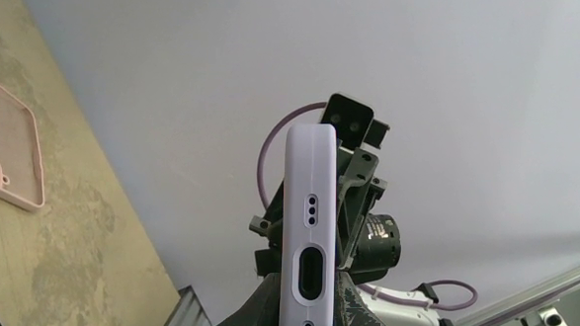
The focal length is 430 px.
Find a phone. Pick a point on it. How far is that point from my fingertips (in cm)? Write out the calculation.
Where the fingertips would meet: at (311, 281), depth ≈ 14.8 cm
Phone: at (307, 250), depth ≈ 9.4 cm
Forward = object depth − fingertip depth = 9.4 − 14.8 = -5.4 cm
Right of the fingertips ≈ 0.2 cm
Down from the fingertips ≈ -1.6 cm
Straight-line distance = √(forward² + right² + down²) = √((-5.4)² + 0.2² + (-1.6)²) = 5.6 cm
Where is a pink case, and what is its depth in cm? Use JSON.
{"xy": [8, 158], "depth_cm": 45.9}
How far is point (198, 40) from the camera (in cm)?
71.2
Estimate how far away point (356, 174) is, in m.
0.321
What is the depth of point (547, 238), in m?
0.845
